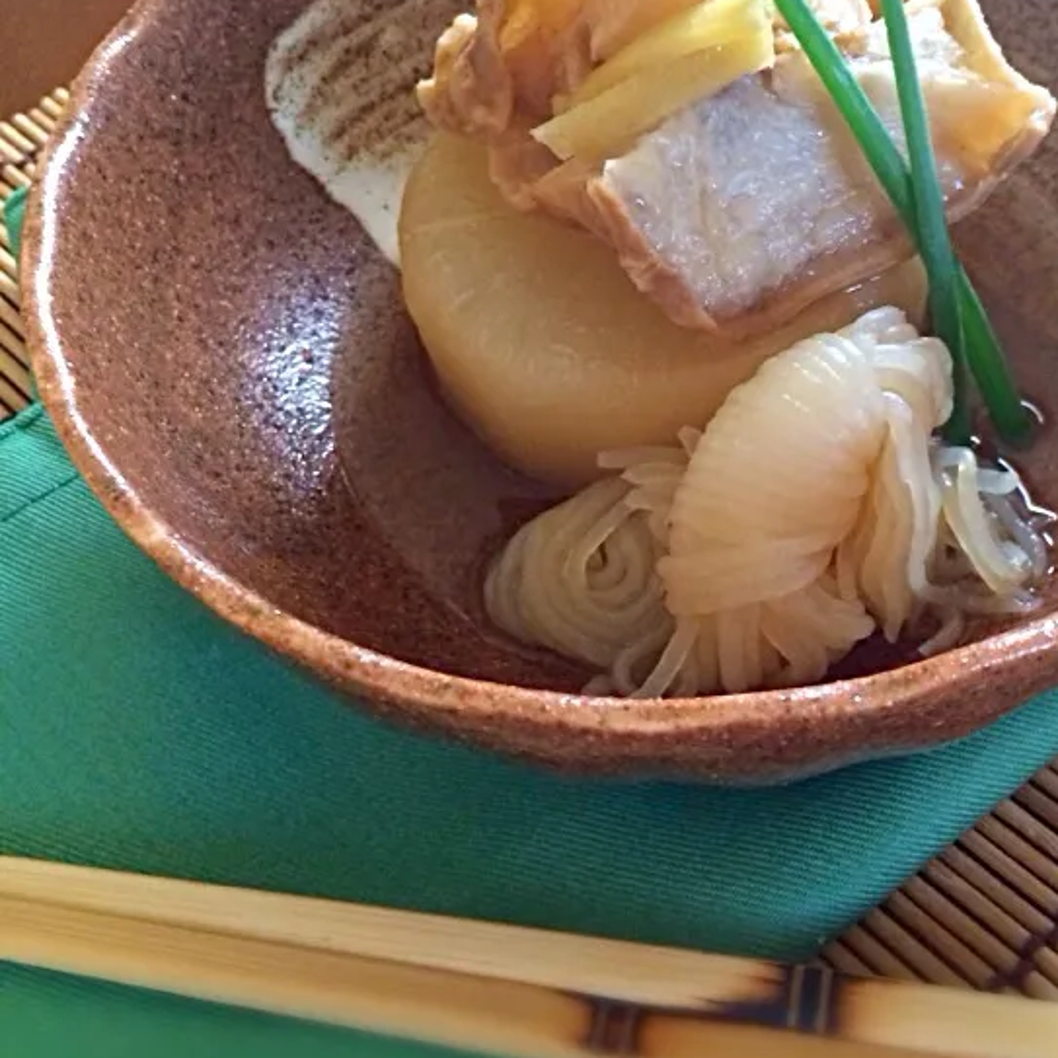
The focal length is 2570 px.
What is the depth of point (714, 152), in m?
0.302
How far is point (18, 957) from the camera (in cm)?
26.8
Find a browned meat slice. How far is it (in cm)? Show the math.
Location: (805, 176)
Opposite edges: (622, 262), (1020, 78)
Size in the image = √((1020 − 622)² + (262 − 78)²) = 438 px
Real size ≈ 5.2 cm
Distance = focal length × real size ÷ size in the image = 2570 × 5.2 ÷ 438 = 30.5 cm
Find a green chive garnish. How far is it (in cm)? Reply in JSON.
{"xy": [805, 22], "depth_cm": 28.5}
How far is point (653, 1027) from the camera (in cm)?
25.7
